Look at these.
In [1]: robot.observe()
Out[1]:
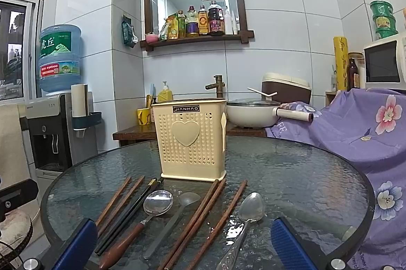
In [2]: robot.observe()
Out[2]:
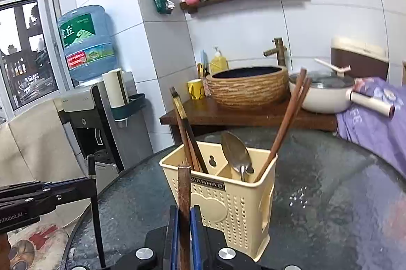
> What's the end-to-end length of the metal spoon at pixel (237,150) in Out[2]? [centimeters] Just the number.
6.6
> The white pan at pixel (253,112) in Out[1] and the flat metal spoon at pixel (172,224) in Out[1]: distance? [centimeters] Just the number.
80.0
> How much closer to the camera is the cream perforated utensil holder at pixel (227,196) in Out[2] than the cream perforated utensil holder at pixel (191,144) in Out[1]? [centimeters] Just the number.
17.8
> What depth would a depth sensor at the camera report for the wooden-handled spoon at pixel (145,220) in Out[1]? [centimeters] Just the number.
28.7
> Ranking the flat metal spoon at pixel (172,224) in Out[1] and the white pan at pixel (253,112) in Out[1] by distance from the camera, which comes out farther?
white pan
